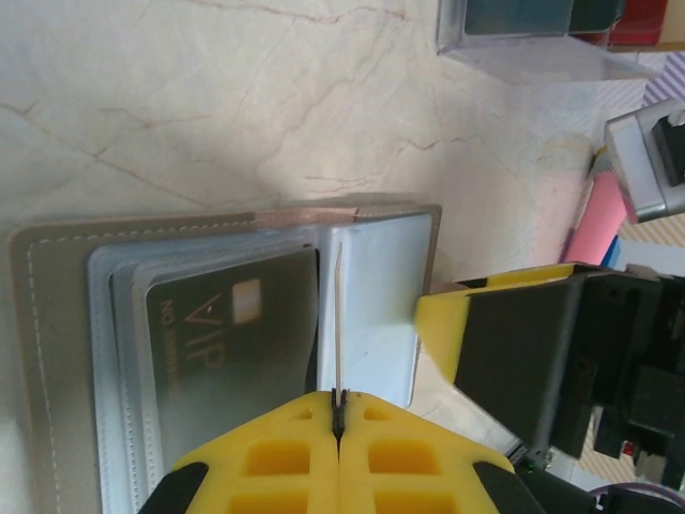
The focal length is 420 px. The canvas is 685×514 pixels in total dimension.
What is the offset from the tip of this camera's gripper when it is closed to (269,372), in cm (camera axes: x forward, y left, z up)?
(3.0, 2.0, 0.2)

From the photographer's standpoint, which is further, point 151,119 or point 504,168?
point 504,168

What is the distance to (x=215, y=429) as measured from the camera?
11.1cm

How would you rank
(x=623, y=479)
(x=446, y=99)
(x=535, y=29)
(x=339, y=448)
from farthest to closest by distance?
(x=623, y=479) → (x=446, y=99) → (x=535, y=29) → (x=339, y=448)

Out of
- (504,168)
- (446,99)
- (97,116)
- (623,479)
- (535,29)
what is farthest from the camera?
(623,479)

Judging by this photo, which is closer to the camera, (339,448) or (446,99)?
(339,448)

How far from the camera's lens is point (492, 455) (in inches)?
2.49

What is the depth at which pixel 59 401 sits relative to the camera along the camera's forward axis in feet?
0.32

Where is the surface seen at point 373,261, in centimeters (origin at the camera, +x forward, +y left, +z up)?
(15.6, -1.3, -0.1)

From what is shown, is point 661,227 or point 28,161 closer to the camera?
point 28,161

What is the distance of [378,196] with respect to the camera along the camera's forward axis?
168mm

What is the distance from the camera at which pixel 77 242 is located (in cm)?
9.4

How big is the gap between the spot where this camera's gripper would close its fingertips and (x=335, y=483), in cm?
3.6

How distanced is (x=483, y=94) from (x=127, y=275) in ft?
0.63

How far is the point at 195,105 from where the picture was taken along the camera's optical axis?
107mm

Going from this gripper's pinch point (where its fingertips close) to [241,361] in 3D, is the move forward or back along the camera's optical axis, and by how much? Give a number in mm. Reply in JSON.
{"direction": "forward", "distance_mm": 21}

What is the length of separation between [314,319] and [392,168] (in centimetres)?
7.3

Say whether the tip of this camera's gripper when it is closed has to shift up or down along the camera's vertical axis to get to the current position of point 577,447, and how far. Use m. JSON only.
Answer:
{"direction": "down", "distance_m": 0.028}

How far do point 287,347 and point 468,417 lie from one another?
206 millimetres

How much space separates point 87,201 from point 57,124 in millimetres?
17

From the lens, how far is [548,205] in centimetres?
31.9

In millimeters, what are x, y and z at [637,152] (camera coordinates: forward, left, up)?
(152, -110, 39)

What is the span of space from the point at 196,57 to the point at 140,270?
0.180 ft

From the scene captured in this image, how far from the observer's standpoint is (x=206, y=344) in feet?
0.34

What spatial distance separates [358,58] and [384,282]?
82 millimetres

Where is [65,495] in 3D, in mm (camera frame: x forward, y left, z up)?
(103, 67, -58)

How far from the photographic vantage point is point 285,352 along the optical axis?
0.417 feet
